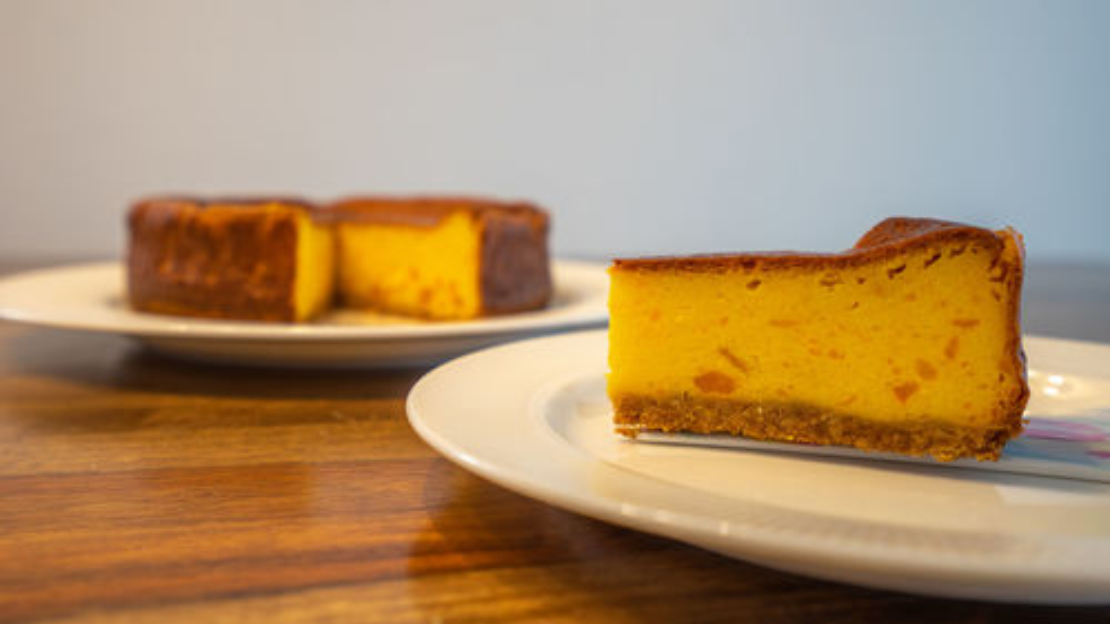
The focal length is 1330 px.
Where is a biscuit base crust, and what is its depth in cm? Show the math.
Location: (811, 427)
Opposite edges: (616, 409), (1006, 440)
Apparent size = √((1006 - 616)² + (440 - 409)²) = 391 px
Physical size ≈ 8.6 cm
Distance = focal length · physical size / apparent size = 1330 · 8.6 / 391 = 29.3 cm
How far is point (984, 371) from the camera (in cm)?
28.2
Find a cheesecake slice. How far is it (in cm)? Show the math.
Location: (831, 343)
Opposite edges: (609, 347), (1017, 338)
Apparent size = √((1017 - 609)² + (347 - 338)²) = 408 px
Physical size ≈ 9.0 cm
Distance = focal length · physical size / apparent size = 1330 · 9.0 / 408 = 29.3 cm
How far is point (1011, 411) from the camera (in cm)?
27.9
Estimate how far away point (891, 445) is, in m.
0.29
